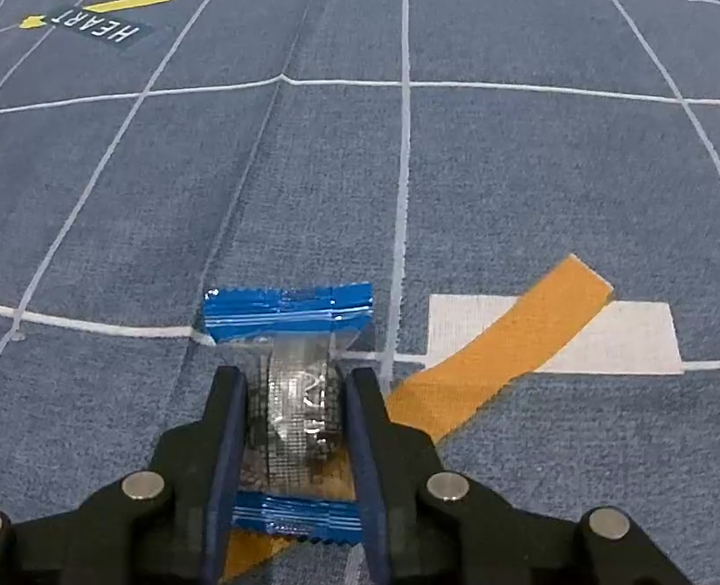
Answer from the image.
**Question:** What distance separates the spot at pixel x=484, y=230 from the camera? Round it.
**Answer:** Depth: 6 in.

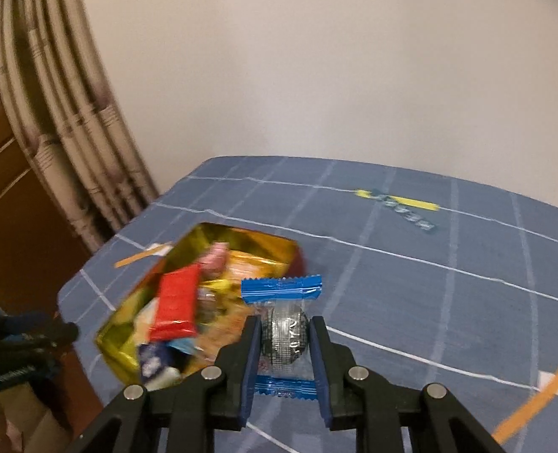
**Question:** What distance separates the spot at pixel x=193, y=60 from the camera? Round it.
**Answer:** Depth: 22 in.

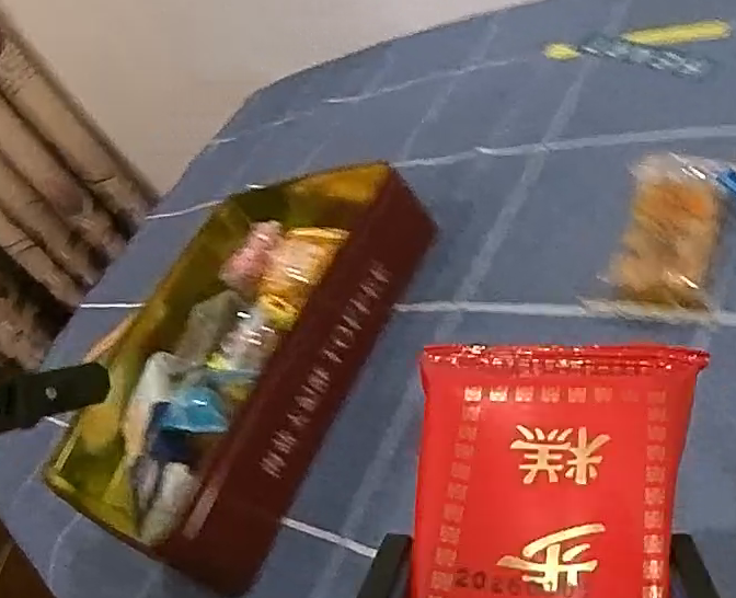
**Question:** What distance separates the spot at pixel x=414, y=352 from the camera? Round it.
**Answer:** Depth: 13 in.

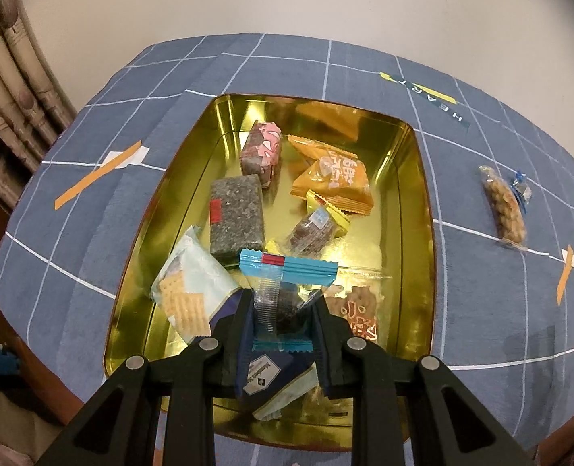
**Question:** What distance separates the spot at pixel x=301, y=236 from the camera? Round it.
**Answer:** Depth: 6 in.

